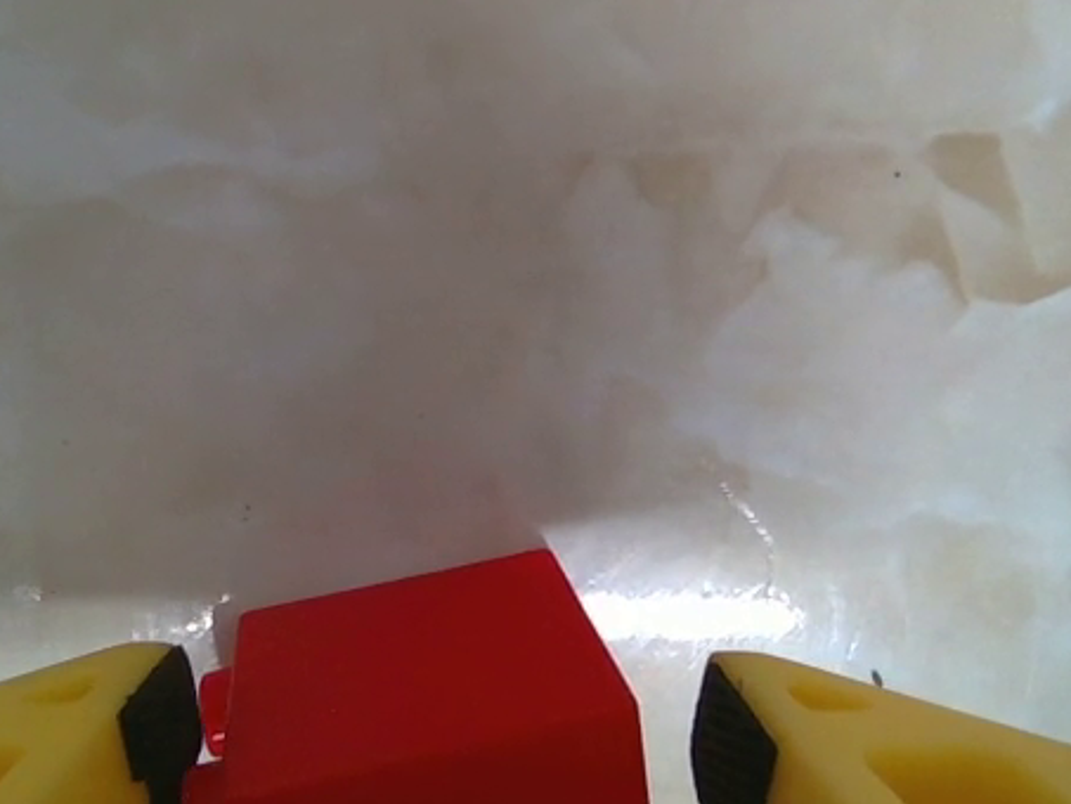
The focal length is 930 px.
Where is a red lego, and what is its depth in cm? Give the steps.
Location: (407, 724)
Opposite edges: (225, 730), (639, 730)
Apparent size = 639 − 225 = 414 px
True size ≈ 3.8 cm
Depth = focal length × true size ÷ apparent size = 930 × 3.8 ÷ 414 = 8.5 cm
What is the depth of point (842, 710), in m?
0.08
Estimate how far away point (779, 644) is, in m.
0.12
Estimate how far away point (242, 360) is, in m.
0.10
